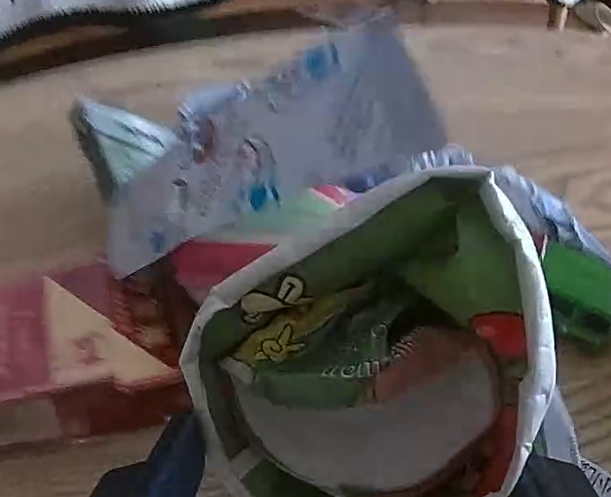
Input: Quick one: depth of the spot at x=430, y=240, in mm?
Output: Depth: 98 mm.
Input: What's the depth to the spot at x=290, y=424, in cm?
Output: About 10.4 cm.
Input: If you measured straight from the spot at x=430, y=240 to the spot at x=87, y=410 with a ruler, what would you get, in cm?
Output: Close to 12.1 cm.
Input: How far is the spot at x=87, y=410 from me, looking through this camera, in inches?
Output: Somewhere near 6.2 in.
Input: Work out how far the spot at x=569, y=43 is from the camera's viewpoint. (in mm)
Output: Estimated at 398 mm.
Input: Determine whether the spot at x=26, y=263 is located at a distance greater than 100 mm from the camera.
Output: Yes.
